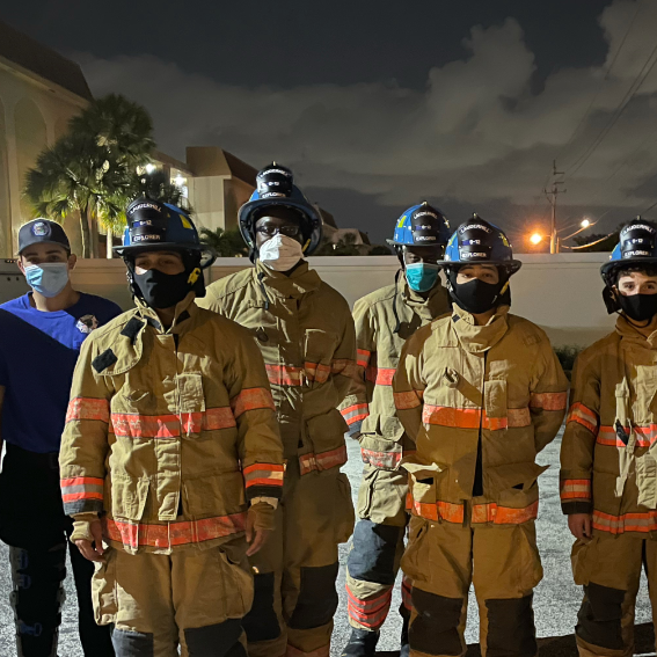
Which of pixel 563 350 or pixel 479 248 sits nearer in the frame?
pixel 479 248

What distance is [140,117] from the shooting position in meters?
27.7

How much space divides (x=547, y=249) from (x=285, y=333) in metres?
50.2

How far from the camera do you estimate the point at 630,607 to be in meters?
3.58

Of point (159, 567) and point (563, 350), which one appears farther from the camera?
point (563, 350)

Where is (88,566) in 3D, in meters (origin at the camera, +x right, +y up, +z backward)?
(-1.14, -1.13, -3.84)

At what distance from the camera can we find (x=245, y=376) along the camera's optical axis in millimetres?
3326

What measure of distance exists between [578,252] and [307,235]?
15.2 m

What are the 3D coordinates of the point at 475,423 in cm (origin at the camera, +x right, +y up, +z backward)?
(66, -43, -357)

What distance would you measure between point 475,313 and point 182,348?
132cm

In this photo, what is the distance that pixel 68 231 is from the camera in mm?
33892

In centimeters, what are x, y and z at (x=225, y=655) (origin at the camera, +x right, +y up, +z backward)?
(-42, -132, -321)

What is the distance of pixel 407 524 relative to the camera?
14.3 feet

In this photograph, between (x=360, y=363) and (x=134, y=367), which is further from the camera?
(x=360, y=363)

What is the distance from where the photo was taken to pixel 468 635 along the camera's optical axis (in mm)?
4832

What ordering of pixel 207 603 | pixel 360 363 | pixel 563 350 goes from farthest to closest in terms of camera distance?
pixel 563 350 > pixel 360 363 > pixel 207 603

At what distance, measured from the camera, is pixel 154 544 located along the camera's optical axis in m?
3.11

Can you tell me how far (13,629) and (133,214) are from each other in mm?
3120

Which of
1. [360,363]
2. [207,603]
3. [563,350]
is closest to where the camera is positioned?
[207,603]

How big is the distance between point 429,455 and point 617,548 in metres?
0.94

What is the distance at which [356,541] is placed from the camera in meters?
4.53

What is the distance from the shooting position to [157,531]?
311 cm

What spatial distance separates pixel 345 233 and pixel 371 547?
30.4 meters
